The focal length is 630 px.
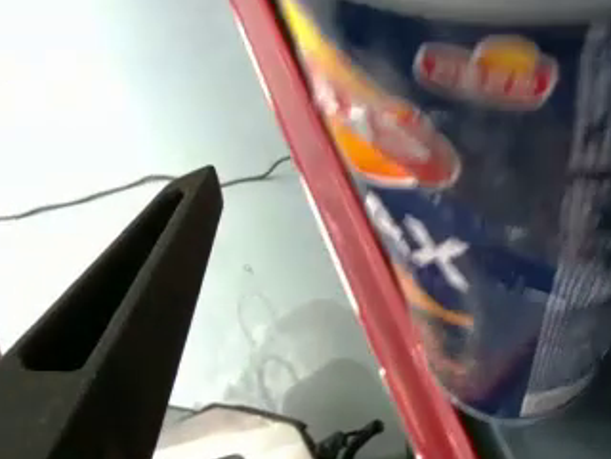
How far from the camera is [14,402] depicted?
8.3 centimetres

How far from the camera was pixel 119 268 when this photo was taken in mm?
103

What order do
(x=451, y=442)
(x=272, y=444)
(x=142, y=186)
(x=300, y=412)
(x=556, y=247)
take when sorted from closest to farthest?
(x=556, y=247), (x=451, y=442), (x=272, y=444), (x=300, y=412), (x=142, y=186)

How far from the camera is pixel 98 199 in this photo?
4.895ft

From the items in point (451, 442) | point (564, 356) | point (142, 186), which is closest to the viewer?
point (564, 356)

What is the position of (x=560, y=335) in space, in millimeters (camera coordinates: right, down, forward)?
(53, 22, 126)

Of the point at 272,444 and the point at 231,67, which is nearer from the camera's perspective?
the point at 272,444

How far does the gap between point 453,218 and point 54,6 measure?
1.952m

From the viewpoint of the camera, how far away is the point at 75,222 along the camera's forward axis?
4.857 ft

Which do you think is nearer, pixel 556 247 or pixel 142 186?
pixel 556 247

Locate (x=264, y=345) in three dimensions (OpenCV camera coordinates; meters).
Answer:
(-0.073, 0.221, 1.240)

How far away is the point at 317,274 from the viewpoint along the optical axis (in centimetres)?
125.2

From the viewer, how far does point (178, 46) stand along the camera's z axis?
5.294 ft

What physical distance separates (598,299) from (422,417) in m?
0.146

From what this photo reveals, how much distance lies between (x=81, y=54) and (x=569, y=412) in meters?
1.711

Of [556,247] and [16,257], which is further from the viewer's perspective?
[16,257]

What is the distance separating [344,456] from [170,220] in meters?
0.958

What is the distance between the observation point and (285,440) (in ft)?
3.021

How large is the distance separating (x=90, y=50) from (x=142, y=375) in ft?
5.738

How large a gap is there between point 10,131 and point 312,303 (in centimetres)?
92.3

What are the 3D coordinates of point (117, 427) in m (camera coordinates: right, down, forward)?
(-0.025, 0.027, 0.092)

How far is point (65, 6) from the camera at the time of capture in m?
1.805

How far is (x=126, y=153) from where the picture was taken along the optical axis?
152.1 cm
